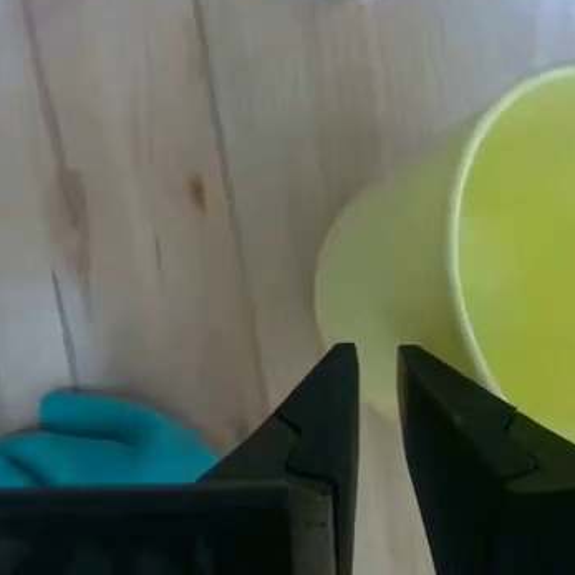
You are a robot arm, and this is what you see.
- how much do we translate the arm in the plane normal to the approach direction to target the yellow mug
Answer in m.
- It needs 0.052 meters right and 0.004 meters up.
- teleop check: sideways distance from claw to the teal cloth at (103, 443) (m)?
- 0.122 meters left or so.
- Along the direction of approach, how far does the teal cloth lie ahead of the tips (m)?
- Roughly 0.115 meters.
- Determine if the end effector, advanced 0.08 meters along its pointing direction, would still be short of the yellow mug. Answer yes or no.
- No.
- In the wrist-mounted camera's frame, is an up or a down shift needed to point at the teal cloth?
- Looks like down.
